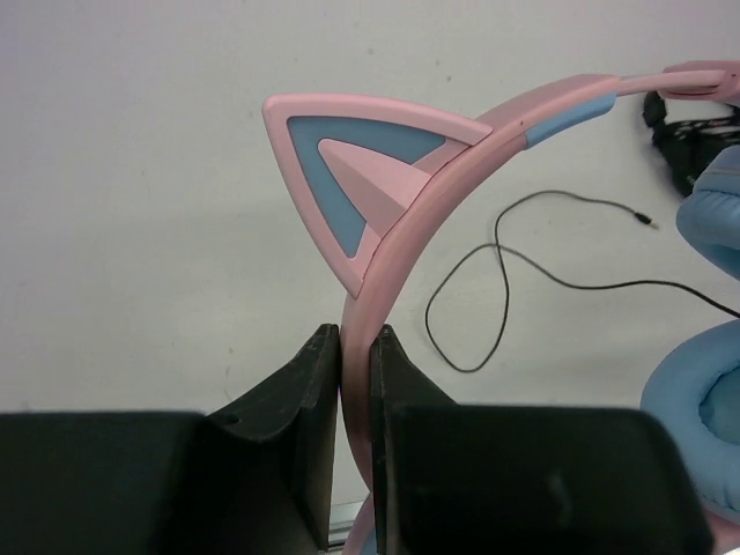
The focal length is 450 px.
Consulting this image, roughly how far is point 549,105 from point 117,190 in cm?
52.9

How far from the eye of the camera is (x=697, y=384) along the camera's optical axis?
17.1 centimetres

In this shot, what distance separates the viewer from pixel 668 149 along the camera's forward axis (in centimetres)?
56.3

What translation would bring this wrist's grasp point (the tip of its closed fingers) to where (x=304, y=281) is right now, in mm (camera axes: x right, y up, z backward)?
(-71, 19, -361)

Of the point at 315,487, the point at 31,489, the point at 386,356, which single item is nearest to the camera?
the point at 31,489

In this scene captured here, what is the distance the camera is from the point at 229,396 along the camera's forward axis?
0.475m

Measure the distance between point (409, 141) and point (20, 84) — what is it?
62.8 cm

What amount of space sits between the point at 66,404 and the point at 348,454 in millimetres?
294

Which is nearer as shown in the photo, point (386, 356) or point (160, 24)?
point (386, 356)

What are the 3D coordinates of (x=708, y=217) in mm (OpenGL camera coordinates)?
(103, 20, -137)

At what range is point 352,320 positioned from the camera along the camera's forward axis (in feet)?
0.406

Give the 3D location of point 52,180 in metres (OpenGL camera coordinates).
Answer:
(-0.363, 0.116, -0.505)

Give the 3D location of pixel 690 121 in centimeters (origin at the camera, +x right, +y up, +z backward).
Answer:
(40.5, 20.6, -56.9)

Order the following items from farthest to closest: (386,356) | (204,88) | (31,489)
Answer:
1. (204,88)
2. (386,356)
3. (31,489)

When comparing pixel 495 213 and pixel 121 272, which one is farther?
pixel 495 213

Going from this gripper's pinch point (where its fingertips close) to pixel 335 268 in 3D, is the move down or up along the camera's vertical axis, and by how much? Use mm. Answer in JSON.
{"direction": "up", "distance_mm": 20}

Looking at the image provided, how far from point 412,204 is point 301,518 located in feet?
0.242

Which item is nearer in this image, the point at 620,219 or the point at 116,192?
the point at 116,192

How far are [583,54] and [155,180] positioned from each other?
58.7cm

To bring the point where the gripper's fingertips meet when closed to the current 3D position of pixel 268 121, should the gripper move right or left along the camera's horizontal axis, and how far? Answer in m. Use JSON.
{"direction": "left", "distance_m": 0.019}

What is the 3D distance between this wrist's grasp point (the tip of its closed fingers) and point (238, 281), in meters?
0.381

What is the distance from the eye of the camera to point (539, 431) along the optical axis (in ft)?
0.109

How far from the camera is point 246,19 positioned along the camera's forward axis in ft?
1.900

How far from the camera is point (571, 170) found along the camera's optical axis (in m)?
0.577

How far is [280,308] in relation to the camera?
501 mm

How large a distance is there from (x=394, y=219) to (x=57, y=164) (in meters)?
0.553

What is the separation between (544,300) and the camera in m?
0.534
